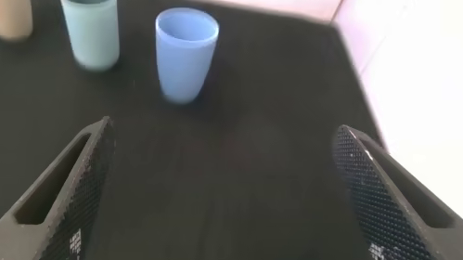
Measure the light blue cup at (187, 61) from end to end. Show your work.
Actual size ≈ 12.2 cm
Edges: (187, 8), (187, 102)
Size in pixels = 102 − 8 = 94 px
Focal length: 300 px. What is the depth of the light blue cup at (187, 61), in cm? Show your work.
Distance from the camera = focal length × actual size ÷ size in pixels = 300 × 12.2 ÷ 94 = 38.9 cm
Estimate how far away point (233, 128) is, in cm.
41.3
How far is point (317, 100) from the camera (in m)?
0.476
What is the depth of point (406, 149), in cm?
40.0
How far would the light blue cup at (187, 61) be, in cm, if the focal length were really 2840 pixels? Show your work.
Distance from the camera = focal length × actual size ÷ size in pixels = 2840 × 12.2 ÷ 94 = 368.6 cm
